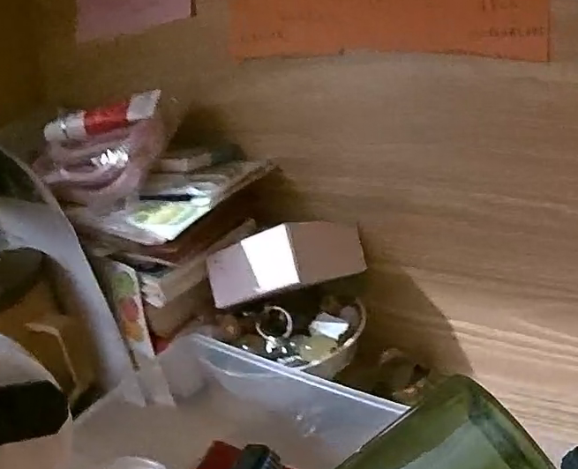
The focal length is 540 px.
**Work out whether pixel [443, 404] or pixel [227, 375] is the more distant one.**
Pixel [227, 375]

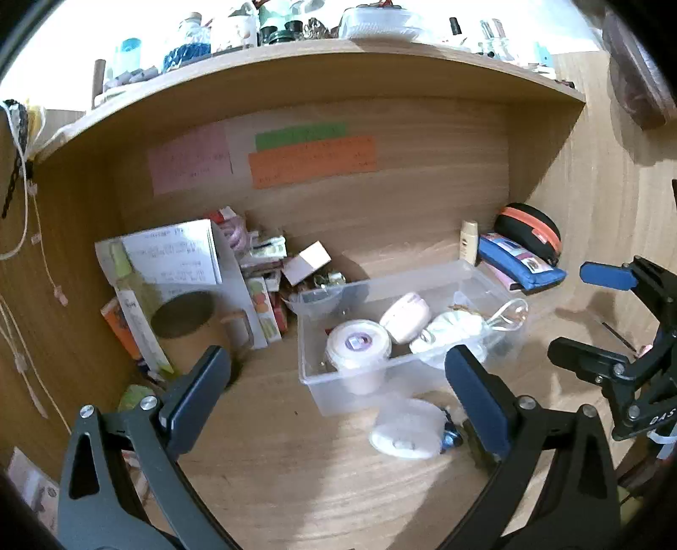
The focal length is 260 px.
**Work out whether pixel [408, 457] or pixel [216, 358] is the more distant one.**
Pixel [408, 457]

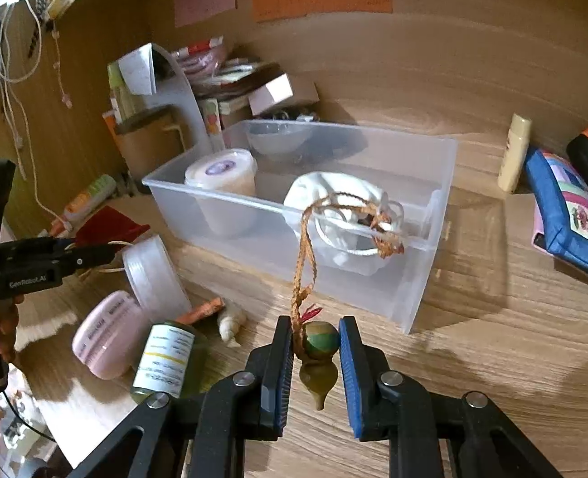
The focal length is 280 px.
**Work out whether pixel [352, 172] or pixel [220, 195] is the more distant one.**
Pixel [352, 172]

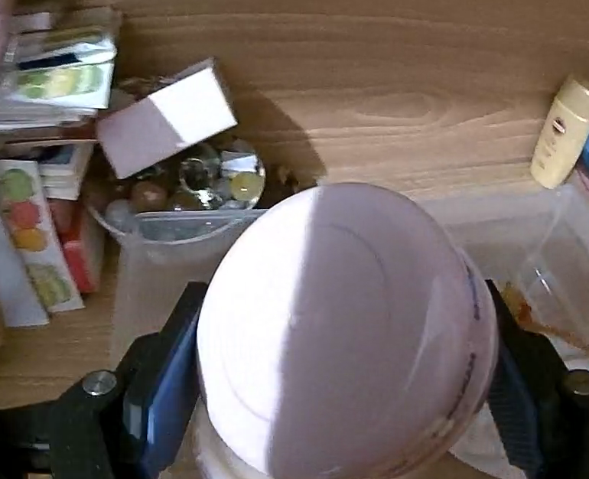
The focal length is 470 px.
**Work out whether pixel [251, 470] or pixel [95, 421] is the more distant one.**
Pixel [251, 470]

